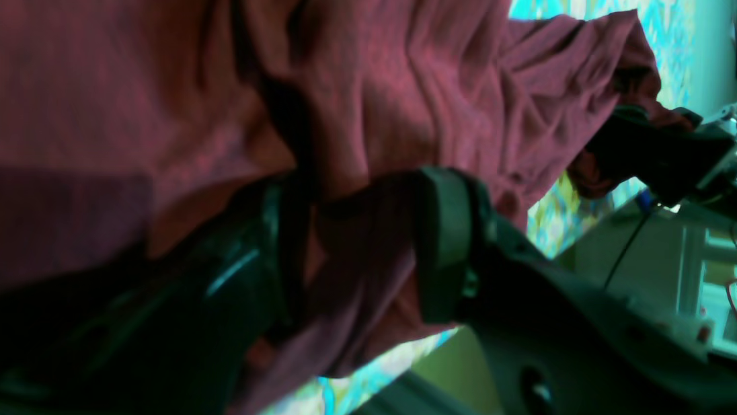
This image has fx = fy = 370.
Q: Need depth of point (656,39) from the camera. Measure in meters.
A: 0.407
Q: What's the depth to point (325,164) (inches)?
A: 4.6
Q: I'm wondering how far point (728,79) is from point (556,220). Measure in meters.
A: 0.769
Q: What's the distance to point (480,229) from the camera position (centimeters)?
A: 8.6
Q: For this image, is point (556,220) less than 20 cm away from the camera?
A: No
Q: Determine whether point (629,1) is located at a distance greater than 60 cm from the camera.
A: No
